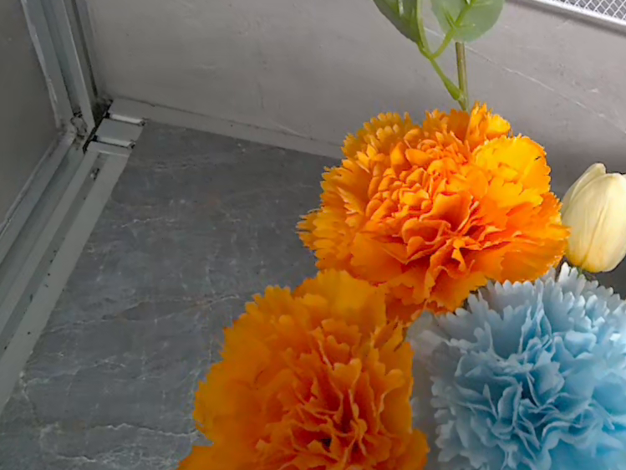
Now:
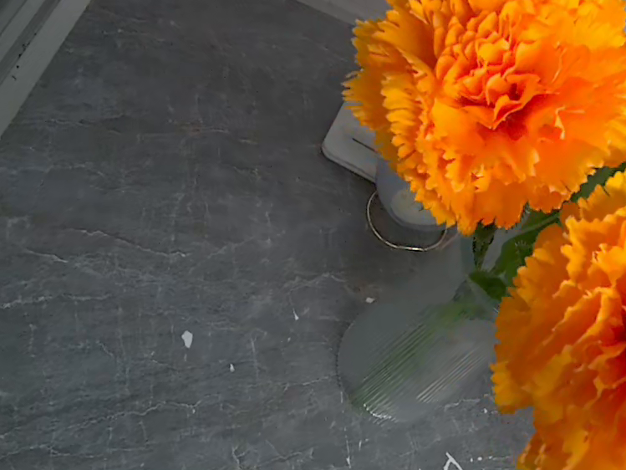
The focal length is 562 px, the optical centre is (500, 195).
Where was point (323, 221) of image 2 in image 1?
hidden
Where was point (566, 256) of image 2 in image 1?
moved
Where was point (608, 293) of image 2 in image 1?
moved
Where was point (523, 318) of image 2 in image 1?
moved
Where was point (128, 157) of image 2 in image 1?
[147, 343]
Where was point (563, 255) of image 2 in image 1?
moved
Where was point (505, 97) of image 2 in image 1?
moved
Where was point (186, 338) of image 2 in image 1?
out of view
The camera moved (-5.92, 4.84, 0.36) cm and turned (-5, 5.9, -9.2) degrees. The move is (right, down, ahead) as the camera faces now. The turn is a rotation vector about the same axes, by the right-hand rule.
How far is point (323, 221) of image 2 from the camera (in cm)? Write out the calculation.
Match in image 1: hidden, so can't triangulate
Depth ≈ 46.7 cm
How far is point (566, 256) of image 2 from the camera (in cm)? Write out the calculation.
Match in image 1: it moved, so can't triangulate
Depth ≈ 12.3 cm
